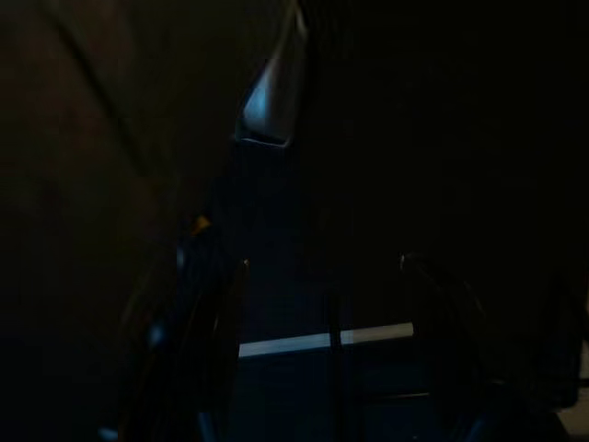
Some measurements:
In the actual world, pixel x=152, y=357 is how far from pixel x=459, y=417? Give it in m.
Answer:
0.058 meters
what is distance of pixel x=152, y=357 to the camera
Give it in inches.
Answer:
2.6 inches
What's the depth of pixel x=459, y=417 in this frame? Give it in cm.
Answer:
7.0 centimeters
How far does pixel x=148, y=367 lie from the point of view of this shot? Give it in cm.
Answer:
6.4 centimeters
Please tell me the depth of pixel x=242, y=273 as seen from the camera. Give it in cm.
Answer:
8.5 centimeters
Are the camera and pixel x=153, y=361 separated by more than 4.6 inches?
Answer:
nope
